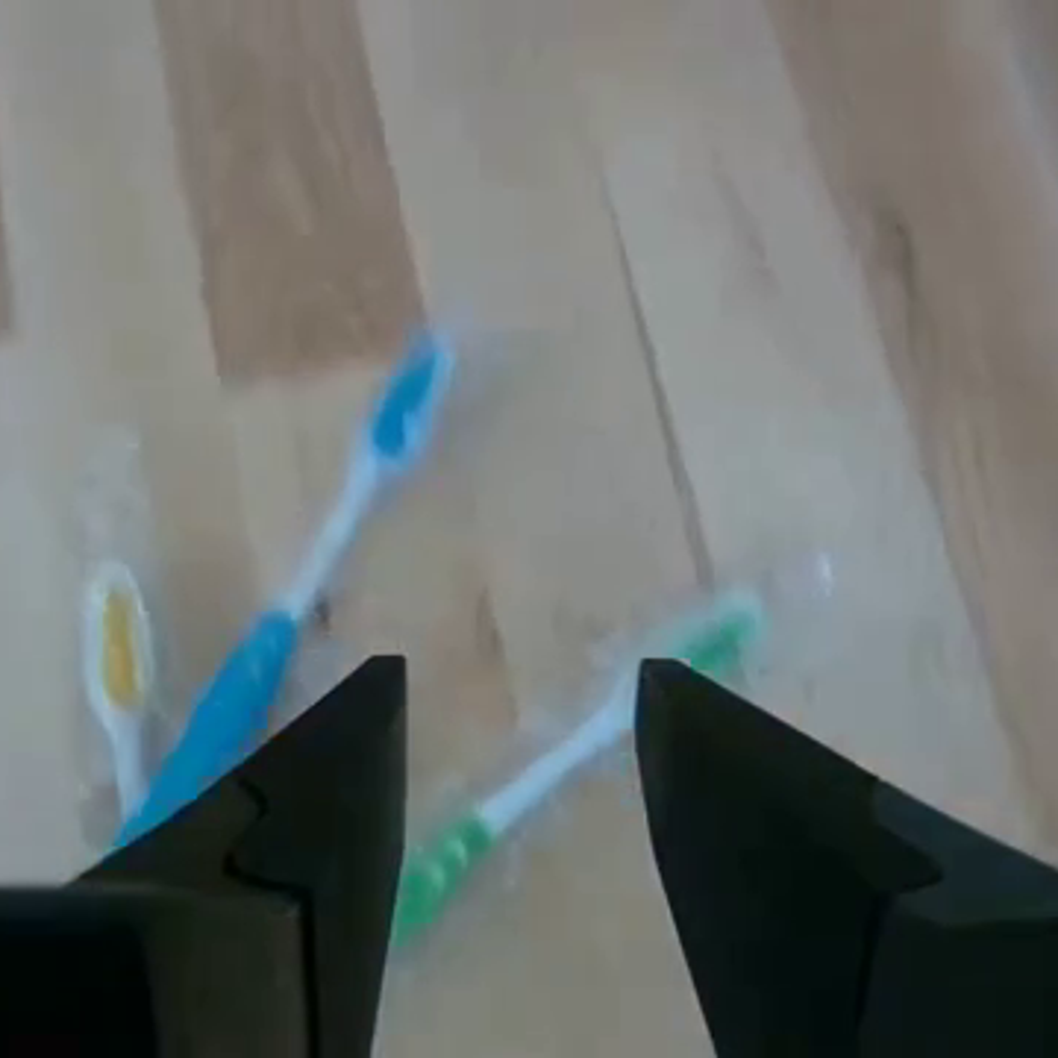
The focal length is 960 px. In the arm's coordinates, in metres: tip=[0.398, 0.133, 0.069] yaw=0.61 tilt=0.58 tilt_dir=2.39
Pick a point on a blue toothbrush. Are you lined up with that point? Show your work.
Blue toothbrush: at (227, 724)
Going straight down, the gripper lands at: (541, 709)
Error right in the picture ≈ -0.061 m
Error up in the picture ≈ -0.003 m
Picture right, in the arm's axes = (cos(yaw), sin(yaw)) = (cos(0.61), sin(0.61)) = (0.820, 0.573)
Picture up, in the arm's axes = (-sin(yaw), cos(yaw)) = (-0.573, 0.820)
Move = error right × picture right + error up × picture up = -0.061 × (0.820, 0.573) + (-0.003) × (-0.573, 0.820) = (-0.048, -0.037) m
New position = tip + move = (0.398, 0.133) + (-0.048, -0.037) = (0.350, 0.096) m
Distance to move = √((-0.048)² + (-0.037)²) = 0.061 m
Lined up (within 0.02 m)? 0.061 ≥ 0.02, so no
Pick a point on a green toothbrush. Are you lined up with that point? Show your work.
Green toothbrush: at (709, 642)
Going straight down, the gripper lands at: (541, 709)
Error right in the picture ≈ 0.032 m
Error up in the picture ≈ 0.013 m
Picture right, in the arm's axes = (cos(yaw), sin(yaw)) = (cos(0.61), sin(0.61)) = (0.820, 0.573)
Picture up, in the arm's axes = (-sin(yaw), cos(yaw)) = (-0.573, 0.820)
Move = error right × picture right + error up × picture up = 0.032 × (0.820, 0.573) + 0.013 × (-0.573, 0.820) = (0.019, 0.029) m
New position = tip + move = (0.398, 0.133) + (0.019, 0.029) = (0.417, 0.162) m
Distance to move = √(0.019² + 0.029²) = 0.035 m
Lined up (within 0.02 m)? 0.035 ≥ 0.02, so no
